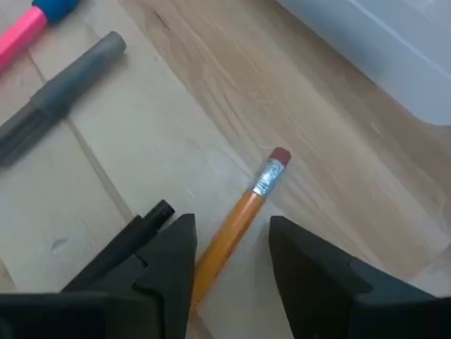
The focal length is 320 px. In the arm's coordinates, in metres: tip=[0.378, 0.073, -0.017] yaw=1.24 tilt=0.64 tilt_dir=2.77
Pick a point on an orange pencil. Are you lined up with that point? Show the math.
Orange pencil: at (243, 219)
Spot straight below the gripper: (233, 227)
Gap right in the picture ~ 0.003 m
Gap up in the picture ~ 0.002 m
Picture right, in the arm's axes = (cos(yaw), sin(yaw)) = (cos(1.24), sin(1.24)) = (0.325, 0.946)
Picture up, in the arm's axes = (-sin(yaw), cos(yaw)) = (-0.946, 0.325)
Move = gap right * picture right + gap up * picture up = 0.003 * (0.325, 0.946) + 0.002 * (-0.946, 0.325) = (-0.001, 0.003) m
Target = tip + move = (0.378, 0.073) + (-0.001, 0.003) = (0.377, 0.076) m
Distance to move = sqrt((-0.001)**2 + 0.003**2) = 0.003 m
Lined up (within 0.02 m)? 0.003 < 0.02, so yes
